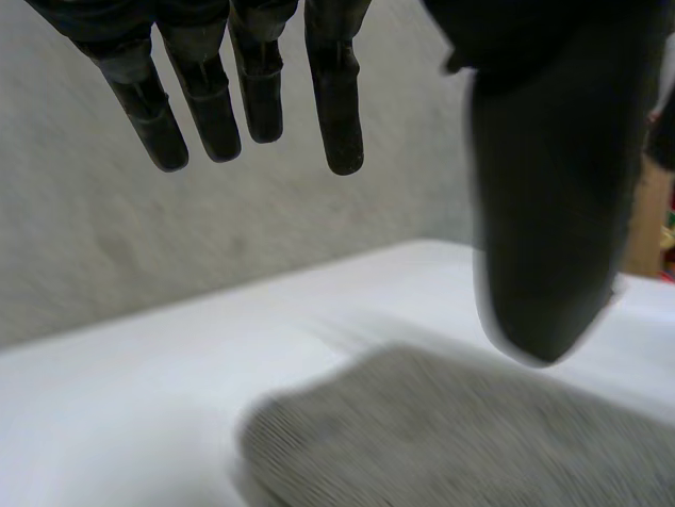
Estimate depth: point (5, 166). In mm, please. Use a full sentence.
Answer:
From where the picture was taken, point (5, 166) is about 494 millimetres away.
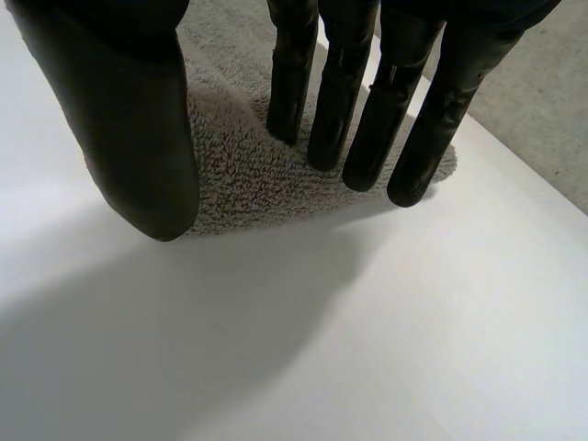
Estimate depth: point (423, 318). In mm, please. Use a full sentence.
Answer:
From where the picture was taken, point (423, 318) is about 181 millimetres away.
